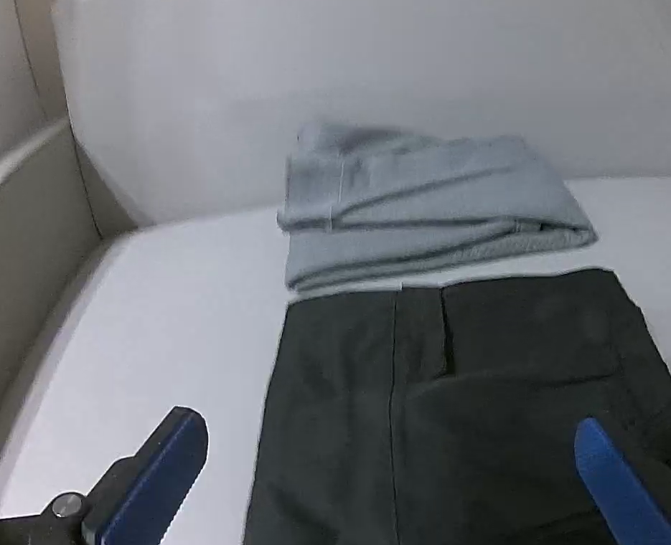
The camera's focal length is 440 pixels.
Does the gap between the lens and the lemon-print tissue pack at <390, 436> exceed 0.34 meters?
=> I don't see a lemon-print tissue pack.
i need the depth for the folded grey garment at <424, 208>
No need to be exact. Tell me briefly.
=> Looks like 0.44 meters.
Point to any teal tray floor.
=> I can't spot any teal tray floor.
